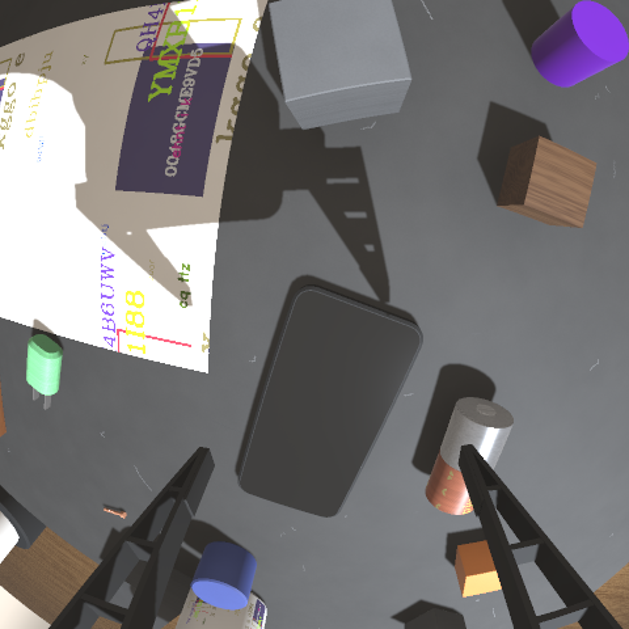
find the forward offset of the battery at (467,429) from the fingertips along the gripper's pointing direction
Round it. I'd say 4 cm.
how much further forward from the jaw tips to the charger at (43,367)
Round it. 5 cm.
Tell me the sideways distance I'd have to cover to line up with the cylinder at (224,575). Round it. Should be 9 cm left.
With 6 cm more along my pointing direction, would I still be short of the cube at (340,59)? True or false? False.
